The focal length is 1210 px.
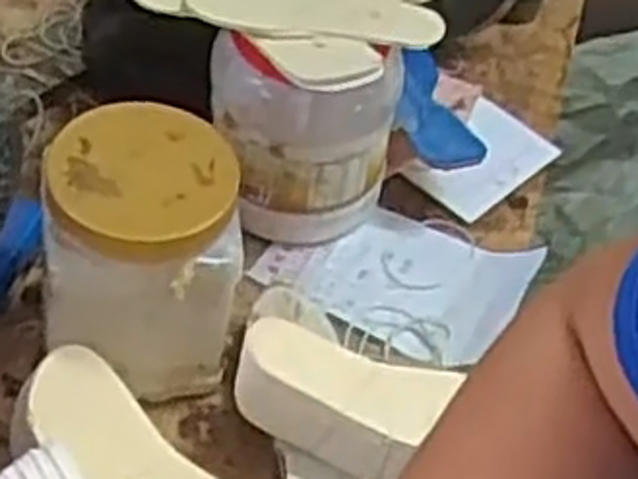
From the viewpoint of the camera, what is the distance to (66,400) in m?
0.722

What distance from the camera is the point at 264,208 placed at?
89.8 centimetres

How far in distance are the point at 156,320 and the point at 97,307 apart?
41 mm

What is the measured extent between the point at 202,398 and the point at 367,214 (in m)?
0.213

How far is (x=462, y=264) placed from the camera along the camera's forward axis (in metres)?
0.939

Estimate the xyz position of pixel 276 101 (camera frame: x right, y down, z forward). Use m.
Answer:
(-0.030, -0.096, 0.834)

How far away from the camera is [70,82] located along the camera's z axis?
99.1cm

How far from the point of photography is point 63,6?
3.517 ft

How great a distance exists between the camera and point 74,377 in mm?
731

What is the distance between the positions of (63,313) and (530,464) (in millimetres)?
407

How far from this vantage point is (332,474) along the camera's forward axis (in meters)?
0.794

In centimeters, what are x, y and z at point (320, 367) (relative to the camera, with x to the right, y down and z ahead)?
(0.1, 8.0, 77.2)

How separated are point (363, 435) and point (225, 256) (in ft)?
0.473

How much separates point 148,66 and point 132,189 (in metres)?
0.318

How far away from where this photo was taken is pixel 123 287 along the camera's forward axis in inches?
28.51

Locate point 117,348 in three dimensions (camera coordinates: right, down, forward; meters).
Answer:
(-0.129, 0.069, 0.774)

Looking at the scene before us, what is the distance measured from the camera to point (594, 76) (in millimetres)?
1352
